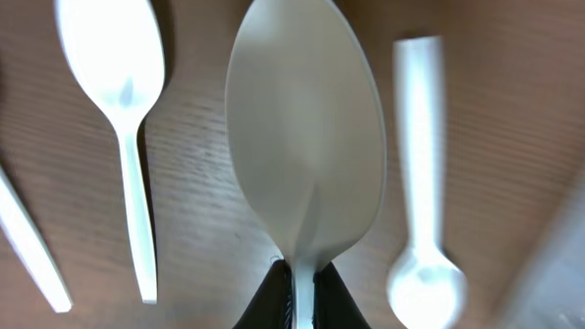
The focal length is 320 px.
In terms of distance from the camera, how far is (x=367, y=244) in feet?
0.56

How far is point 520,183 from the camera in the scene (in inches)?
6.20

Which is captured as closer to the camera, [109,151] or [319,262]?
[319,262]

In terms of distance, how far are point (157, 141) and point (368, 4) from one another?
0.11 meters

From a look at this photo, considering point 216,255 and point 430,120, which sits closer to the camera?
point 430,120

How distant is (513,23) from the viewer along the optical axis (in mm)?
131

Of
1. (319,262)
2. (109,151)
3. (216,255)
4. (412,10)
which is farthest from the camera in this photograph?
(216,255)

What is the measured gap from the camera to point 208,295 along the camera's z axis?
18.0 centimetres

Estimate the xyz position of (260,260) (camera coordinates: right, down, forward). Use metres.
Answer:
(-0.017, 0.052, 0.172)

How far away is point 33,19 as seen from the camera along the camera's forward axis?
0.420ft

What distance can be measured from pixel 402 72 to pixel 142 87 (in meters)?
0.11

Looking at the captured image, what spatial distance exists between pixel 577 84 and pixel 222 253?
0.619 ft

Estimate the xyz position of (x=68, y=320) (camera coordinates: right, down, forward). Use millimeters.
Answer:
(-130, 90, 186)

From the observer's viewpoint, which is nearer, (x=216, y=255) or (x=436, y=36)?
(x=436, y=36)

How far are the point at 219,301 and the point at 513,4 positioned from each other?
0.20 m

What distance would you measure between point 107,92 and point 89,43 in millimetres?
19

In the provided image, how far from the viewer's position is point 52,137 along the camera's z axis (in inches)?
5.73

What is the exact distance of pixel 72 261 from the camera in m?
0.17

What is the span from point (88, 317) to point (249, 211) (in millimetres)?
119

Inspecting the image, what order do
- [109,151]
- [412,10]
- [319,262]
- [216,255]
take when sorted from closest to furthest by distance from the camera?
[319,262] < [412,10] < [109,151] < [216,255]

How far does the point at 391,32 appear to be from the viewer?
0.13 m

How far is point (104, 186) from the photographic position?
15.5cm

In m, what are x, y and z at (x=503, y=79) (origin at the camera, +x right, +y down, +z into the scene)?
(0.094, -0.038, 0.139)
